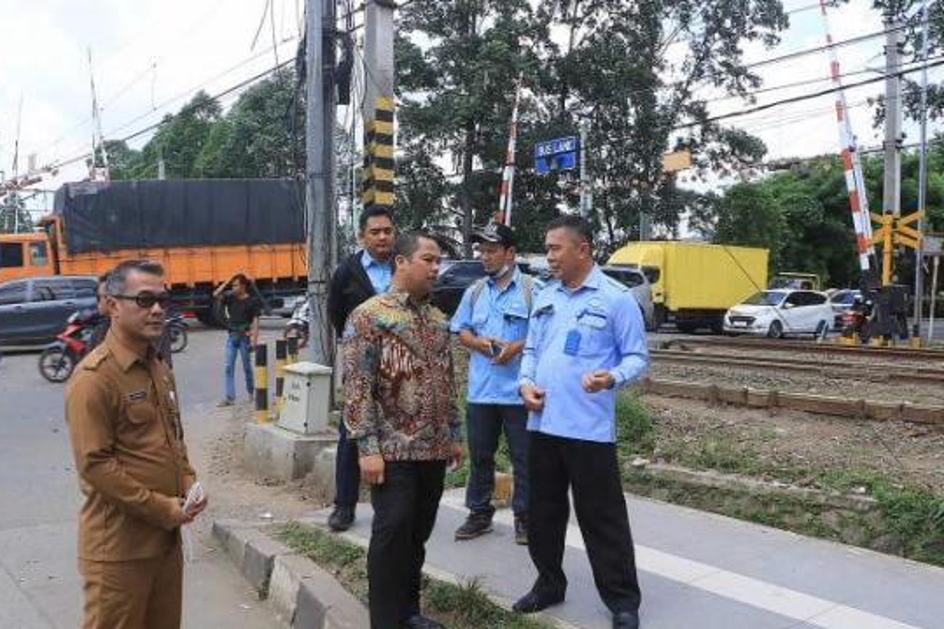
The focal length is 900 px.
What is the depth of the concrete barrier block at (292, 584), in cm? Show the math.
Endpoints: (303, 557), (279, 615)
True size ≈ 32.8 cm
Size in pixels = √((303 - 279)² + (615 - 557)²) = 63 px
Depth = focal length · true size / size in pixels = 900 · 32.8 / 63 = 468.6 cm
